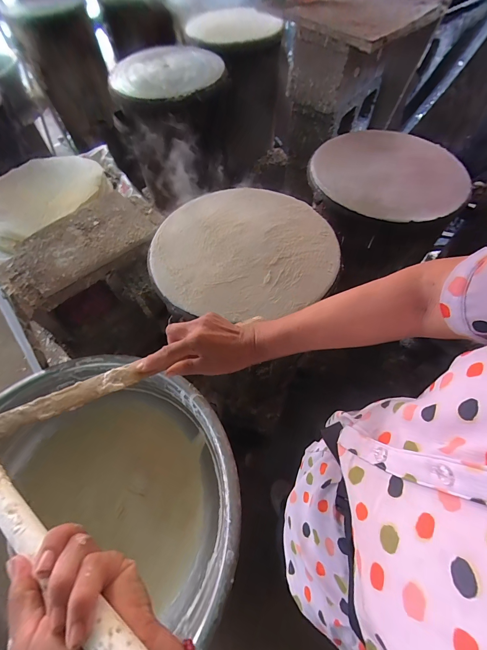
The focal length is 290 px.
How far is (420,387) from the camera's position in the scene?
0.972 m

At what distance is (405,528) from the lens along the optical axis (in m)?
0.200

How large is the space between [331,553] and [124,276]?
776 mm

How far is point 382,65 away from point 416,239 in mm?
702

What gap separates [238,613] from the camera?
936mm

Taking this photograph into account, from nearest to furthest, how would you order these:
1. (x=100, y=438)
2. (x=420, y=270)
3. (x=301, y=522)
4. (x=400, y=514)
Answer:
(x=400, y=514) < (x=420, y=270) < (x=301, y=522) < (x=100, y=438)

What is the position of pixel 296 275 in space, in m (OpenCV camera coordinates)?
(0.101, -0.094, 0.559)

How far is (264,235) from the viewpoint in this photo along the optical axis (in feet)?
1.972

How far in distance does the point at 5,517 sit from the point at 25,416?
101 millimetres

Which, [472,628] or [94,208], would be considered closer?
[472,628]

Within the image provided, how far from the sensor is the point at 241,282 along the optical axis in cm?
54.5

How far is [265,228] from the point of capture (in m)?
0.611

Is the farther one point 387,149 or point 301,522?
point 387,149

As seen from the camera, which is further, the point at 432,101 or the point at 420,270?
the point at 432,101

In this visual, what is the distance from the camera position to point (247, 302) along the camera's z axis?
1.717 feet

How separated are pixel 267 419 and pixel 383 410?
77.4 cm

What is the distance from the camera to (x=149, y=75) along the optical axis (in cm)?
92.7

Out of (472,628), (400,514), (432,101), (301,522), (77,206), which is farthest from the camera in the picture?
(432,101)

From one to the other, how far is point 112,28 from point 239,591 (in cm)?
239.9

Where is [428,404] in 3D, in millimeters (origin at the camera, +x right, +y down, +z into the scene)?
(155, 66, 243)

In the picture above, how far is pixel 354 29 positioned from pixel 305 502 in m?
1.155

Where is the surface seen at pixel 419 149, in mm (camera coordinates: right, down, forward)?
(462, -461, 766)

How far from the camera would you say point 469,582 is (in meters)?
0.154
